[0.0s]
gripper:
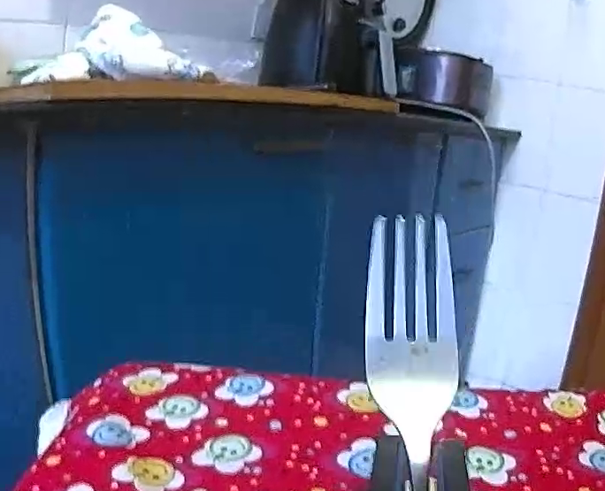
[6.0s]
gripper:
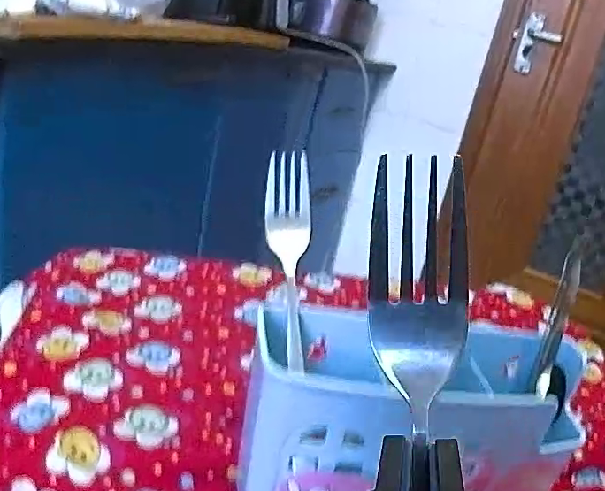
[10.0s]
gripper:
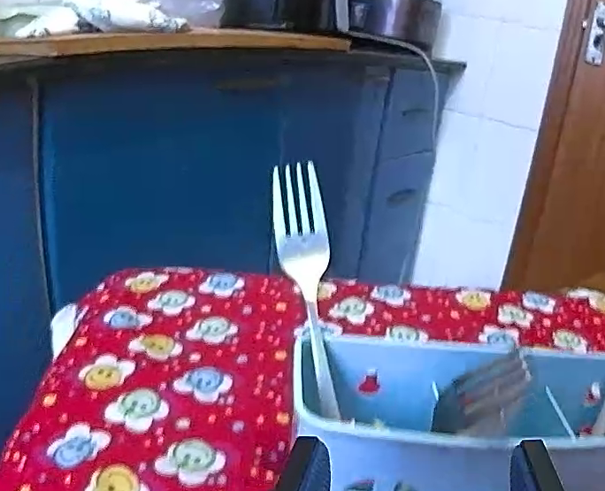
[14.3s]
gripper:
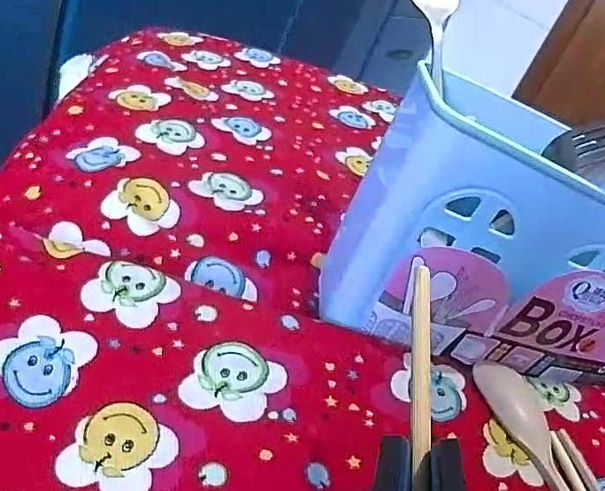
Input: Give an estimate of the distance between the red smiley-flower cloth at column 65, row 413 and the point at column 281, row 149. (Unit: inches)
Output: 8.9
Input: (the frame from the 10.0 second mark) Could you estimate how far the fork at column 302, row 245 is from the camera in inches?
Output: 9.8
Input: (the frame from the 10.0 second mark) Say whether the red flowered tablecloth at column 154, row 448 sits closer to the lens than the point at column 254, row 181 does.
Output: Yes
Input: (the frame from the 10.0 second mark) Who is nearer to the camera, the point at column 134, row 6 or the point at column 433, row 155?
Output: point at column 134, row 6
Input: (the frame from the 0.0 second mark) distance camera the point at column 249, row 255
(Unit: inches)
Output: 29.0
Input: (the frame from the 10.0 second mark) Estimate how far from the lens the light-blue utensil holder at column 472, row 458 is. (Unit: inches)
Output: 7.2
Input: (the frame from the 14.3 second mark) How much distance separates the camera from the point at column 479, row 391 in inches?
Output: 9.1
